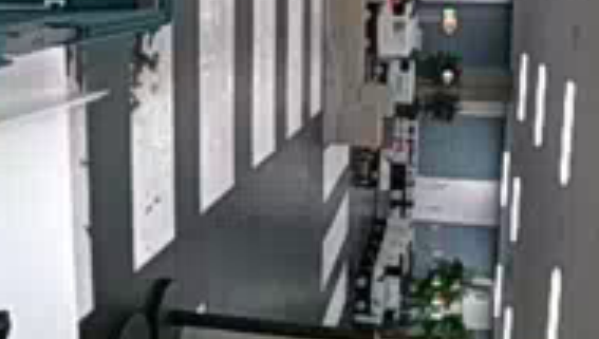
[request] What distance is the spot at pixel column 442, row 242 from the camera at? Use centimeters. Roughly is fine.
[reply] 1274
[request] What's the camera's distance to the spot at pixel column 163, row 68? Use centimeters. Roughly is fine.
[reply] 275
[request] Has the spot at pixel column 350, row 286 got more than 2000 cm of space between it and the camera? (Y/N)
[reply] N.
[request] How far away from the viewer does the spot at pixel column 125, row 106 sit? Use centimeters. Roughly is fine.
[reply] 244
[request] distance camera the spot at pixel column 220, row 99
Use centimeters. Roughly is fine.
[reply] 352
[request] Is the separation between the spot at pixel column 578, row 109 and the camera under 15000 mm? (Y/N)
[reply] Y.
